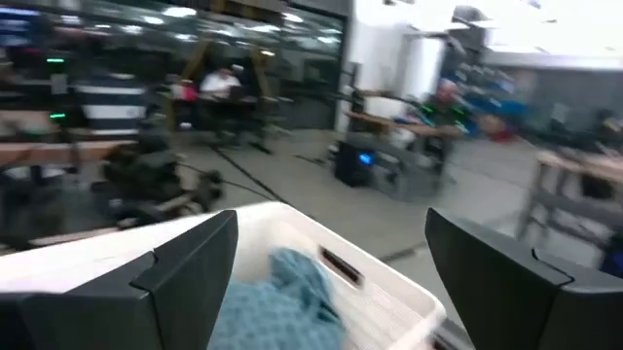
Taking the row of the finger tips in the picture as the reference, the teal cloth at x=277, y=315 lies below it.
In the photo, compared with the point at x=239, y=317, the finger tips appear higher.
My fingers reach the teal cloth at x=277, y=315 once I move 0.051 metres to the left, 0.233 metres down and 0.199 metres forward.
